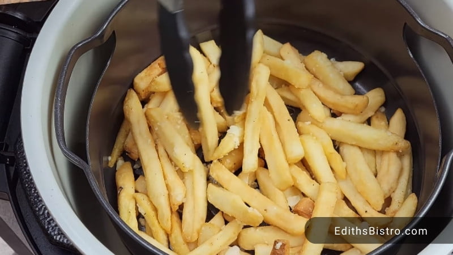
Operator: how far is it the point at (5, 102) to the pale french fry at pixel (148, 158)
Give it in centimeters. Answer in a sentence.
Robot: The straight-line distance between the point at (5, 102) and the pale french fry at pixel (148, 158) is 9.6 cm.
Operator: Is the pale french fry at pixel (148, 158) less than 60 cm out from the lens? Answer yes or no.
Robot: Yes
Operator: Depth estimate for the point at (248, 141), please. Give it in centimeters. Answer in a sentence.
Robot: From where the picture was taken, the point at (248, 141) is about 45.8 cm away.
